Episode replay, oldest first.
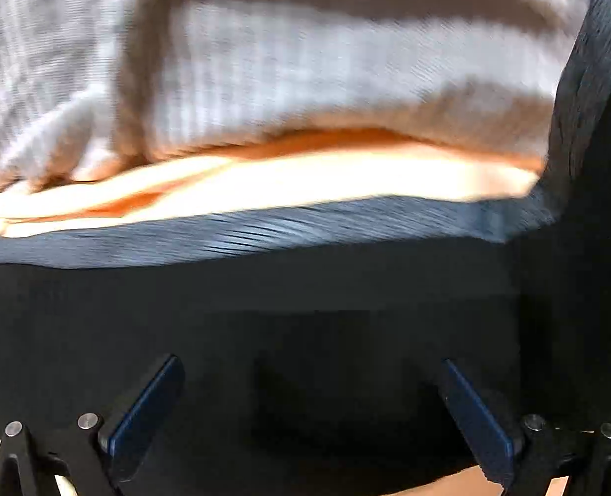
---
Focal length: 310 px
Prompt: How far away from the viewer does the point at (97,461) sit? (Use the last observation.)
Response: Close to 4.6 cm.

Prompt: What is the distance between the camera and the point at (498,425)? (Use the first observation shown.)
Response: Roughly 6.0 cm from the viewpoint.

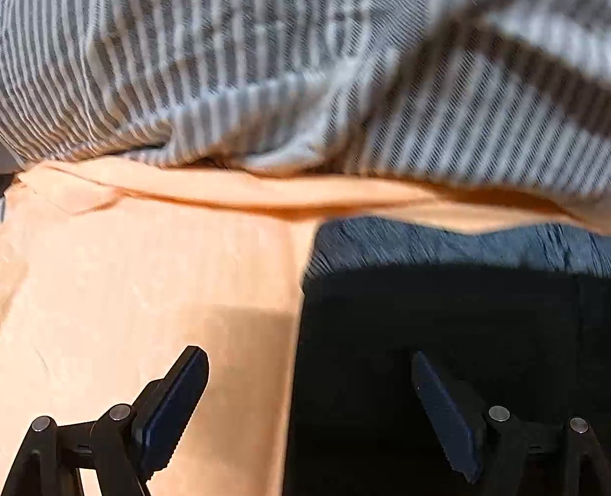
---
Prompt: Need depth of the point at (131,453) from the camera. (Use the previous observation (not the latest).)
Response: The depth is 6.2 cm.

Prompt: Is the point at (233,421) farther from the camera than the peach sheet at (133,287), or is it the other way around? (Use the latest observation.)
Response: The peach sheet at (133,287) is more distant.

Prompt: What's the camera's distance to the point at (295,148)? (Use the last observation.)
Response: It's about 23.5 cm away.

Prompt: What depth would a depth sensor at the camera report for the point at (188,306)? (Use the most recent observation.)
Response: The point at (188,306) sits about 23.4 cm away.

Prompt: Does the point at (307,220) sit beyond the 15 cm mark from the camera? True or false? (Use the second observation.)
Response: true

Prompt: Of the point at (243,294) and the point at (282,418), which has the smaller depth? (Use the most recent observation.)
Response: The point at (282,418), by the look of it.

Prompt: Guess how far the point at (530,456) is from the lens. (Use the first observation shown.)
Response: Roughly 4.6 cm from the viewpoint.

